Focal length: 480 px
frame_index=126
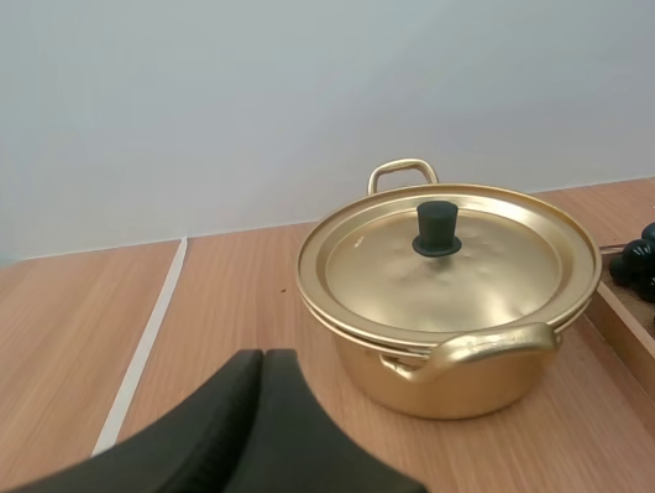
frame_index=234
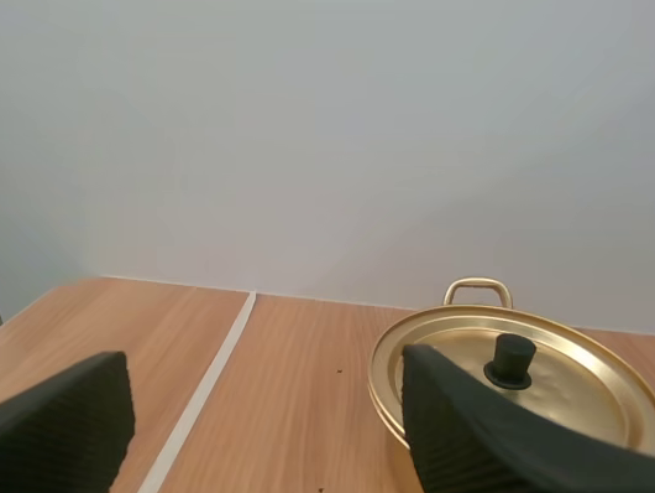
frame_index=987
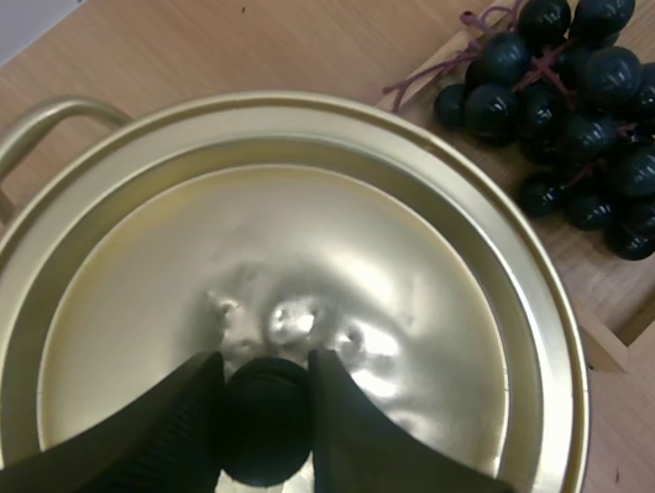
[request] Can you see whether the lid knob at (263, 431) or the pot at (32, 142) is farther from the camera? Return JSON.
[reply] {"estimate": "pot"}
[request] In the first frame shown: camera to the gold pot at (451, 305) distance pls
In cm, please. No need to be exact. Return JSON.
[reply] {"estimate_cm": 24}
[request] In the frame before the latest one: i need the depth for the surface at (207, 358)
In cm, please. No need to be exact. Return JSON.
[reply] {"estimate_cm": 42}
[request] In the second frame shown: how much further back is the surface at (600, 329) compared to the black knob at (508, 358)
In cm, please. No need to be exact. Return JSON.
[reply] {"estimate_cm": 22}
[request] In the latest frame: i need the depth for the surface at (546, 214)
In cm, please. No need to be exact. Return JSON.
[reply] {"estimate_cm": 22}
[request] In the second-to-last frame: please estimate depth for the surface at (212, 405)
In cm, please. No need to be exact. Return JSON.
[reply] {"estimate_cm": 36}
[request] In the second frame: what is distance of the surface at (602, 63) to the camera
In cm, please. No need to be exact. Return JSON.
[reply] {"estimate_cm": 40}
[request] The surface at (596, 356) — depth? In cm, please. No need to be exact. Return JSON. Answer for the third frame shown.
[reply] {"estimate_cm": 21}
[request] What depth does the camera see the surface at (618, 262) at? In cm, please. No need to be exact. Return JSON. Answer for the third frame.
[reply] {"estimate_cm": 23}
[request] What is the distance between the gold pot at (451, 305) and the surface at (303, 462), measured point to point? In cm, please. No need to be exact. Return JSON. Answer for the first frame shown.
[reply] {"estimate_cm": 19}
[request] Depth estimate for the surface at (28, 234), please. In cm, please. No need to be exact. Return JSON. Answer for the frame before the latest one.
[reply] {"estimate_cm": 55}
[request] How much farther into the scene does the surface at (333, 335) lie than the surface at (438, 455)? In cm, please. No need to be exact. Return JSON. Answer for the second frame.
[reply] {"estimate_cm": 37}
